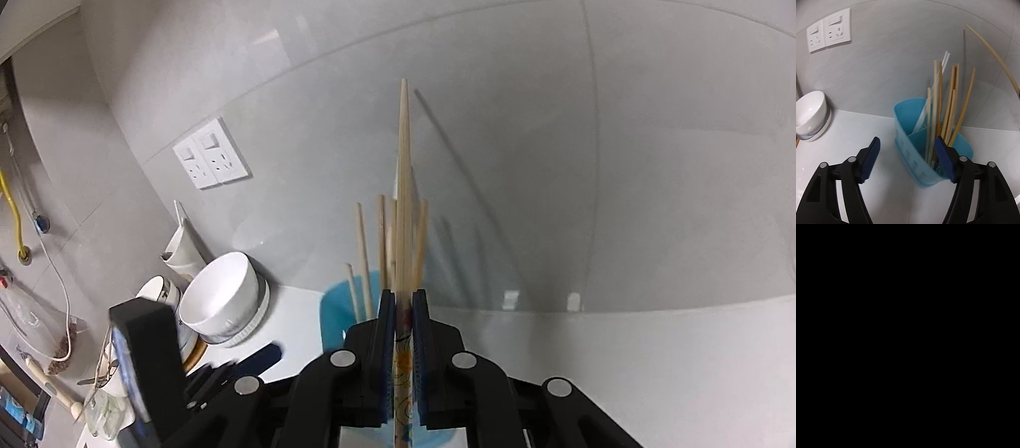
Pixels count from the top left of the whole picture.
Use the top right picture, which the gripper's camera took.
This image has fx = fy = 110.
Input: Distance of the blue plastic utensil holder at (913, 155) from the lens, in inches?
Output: 6.2
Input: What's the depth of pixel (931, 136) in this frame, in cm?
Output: 17.5
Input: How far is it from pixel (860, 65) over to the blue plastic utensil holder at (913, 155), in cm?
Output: 23.1
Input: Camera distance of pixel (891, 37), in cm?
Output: 17.4
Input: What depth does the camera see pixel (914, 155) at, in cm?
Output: 15.2
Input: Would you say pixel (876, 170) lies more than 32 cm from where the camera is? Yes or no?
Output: no
